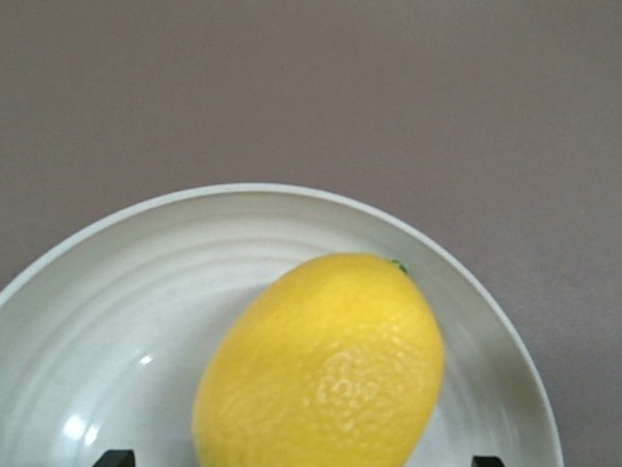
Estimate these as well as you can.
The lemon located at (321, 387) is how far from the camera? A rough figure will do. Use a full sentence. The photo places the lemon located at (321, 387) at a depth of 13 centimeters.
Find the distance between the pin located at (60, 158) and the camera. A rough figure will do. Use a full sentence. I'd need a view that shows the pin, and this one doesn't.
